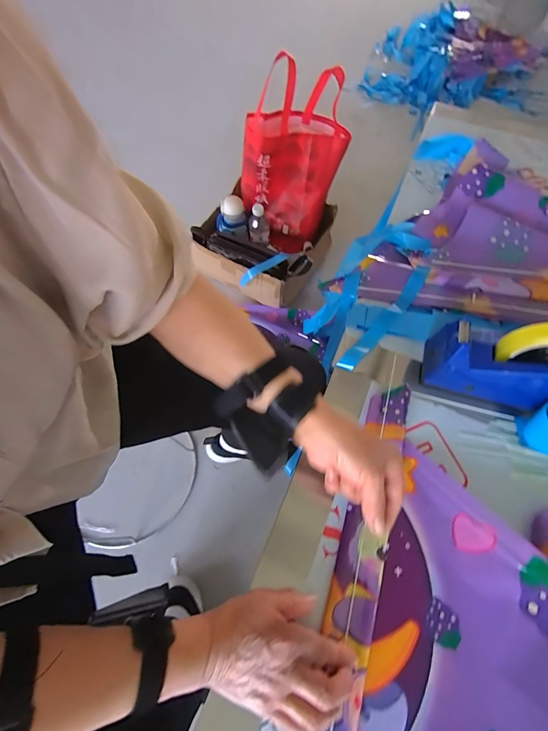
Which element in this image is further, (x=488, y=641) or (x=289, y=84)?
(x=289, y=84)

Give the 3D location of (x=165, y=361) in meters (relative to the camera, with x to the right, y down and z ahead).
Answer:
(-0.149, -0.006, 0.440)

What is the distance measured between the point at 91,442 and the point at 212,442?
0.449 metres

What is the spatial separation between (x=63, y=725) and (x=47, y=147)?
35.8 cm

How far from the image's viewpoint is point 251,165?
36.48 inches

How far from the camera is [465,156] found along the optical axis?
662 millimetres

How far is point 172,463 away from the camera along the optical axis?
2.840 ft

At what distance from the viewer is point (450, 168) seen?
2.199 feet

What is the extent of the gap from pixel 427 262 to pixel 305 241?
0.609 m

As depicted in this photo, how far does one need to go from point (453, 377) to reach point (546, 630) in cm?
27.0

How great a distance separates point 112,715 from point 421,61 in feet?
9.003

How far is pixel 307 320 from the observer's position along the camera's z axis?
1007 millimetres

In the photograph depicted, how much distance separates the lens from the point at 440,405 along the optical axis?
0.445 metres

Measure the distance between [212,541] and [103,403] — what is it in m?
0.594

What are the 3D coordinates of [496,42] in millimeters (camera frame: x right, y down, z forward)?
(1181, -1715, 1709)

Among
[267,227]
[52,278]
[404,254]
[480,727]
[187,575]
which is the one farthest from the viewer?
[267,227]

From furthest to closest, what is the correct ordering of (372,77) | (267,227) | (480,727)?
(372,77) → (267,227) → (480,727)

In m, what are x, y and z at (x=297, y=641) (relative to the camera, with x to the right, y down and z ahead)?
(0.022, 0.258, 0.301)

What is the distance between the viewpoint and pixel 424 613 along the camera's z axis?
0.342 m

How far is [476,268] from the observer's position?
20.78 inches

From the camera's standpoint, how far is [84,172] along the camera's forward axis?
6.79 inches

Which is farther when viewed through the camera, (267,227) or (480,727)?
(267,227)
